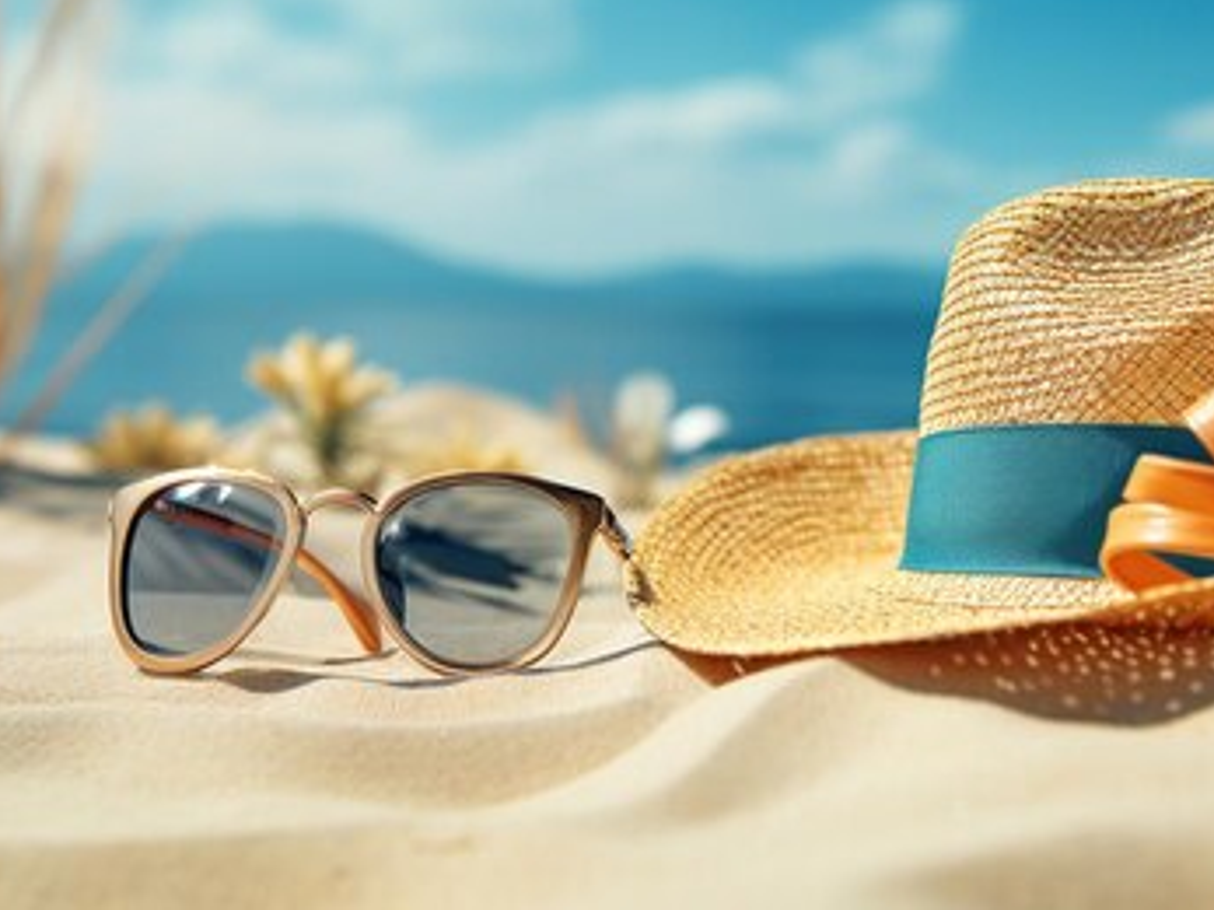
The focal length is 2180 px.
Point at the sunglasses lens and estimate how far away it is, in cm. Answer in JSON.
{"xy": [477, 568], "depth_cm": 69.4}
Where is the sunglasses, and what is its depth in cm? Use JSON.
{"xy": [414, 565], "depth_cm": 65.7}
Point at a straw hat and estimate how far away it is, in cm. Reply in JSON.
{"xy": [1117, 393], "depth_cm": 59.0}
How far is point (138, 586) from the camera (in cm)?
63.5
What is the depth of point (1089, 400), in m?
0.59
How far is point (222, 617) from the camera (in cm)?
63.9
